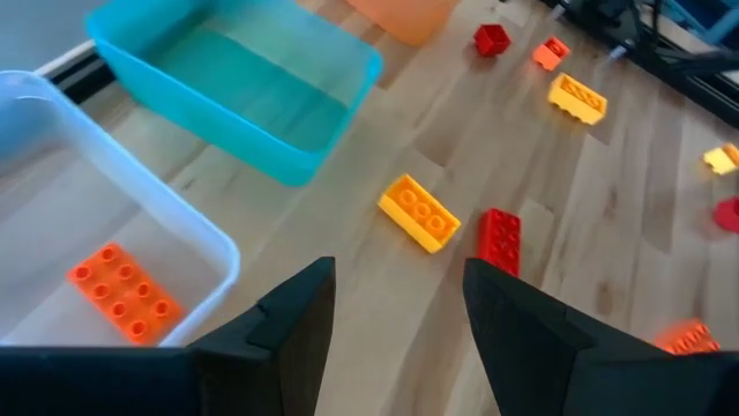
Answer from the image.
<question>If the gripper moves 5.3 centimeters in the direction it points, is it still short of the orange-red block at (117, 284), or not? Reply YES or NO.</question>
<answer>YES</answer>
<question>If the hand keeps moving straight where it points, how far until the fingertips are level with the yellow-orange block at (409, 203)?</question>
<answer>20.3 centimeters</answer>
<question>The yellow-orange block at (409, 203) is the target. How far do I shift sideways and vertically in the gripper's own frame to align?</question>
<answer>Right by 2.1 centimeters and down by 4.6 centimeters</answer>
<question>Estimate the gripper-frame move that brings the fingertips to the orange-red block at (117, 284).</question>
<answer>Left by 16.7 centimeters, down by 6.5 centimeters and forward by 10.2 centimeters</answer>
